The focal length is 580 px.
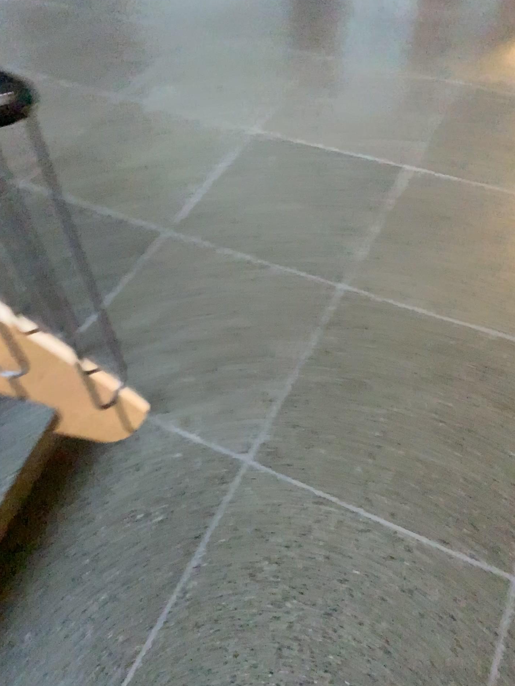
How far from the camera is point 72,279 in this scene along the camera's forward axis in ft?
6.42

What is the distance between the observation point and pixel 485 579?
1.31m

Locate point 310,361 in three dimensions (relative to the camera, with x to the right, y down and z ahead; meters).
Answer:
(0.16, 0.05, 1.72)

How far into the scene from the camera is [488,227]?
6.72ft

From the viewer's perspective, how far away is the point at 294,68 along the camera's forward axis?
279 centimetres

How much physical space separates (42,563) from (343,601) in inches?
27.6

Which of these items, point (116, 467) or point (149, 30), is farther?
point (149, 30)

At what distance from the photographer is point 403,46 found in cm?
287

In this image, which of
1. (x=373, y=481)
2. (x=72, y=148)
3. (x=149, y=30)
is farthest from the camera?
(x=149, y=30)

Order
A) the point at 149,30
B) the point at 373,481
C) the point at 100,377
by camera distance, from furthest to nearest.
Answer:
the point at 149,30 > the point at 100,377 > the point at 373,481

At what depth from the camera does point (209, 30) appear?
307cm

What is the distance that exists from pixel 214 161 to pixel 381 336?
1075 millimetres

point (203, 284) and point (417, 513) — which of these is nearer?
point (417, 513)

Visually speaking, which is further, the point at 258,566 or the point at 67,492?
the point at 67,492

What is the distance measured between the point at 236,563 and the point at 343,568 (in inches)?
9.7

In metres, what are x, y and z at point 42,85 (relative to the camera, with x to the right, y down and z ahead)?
(-1.03, -1.24, 2.79)

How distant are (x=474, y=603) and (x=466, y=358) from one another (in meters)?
0.68

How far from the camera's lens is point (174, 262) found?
200 cm

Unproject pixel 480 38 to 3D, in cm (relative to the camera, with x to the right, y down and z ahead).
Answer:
(110, -151, 288)

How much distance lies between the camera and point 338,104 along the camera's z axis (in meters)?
2.58

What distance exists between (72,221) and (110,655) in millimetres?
1460

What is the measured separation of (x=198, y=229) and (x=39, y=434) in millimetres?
961

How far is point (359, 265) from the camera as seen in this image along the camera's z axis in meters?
1.95
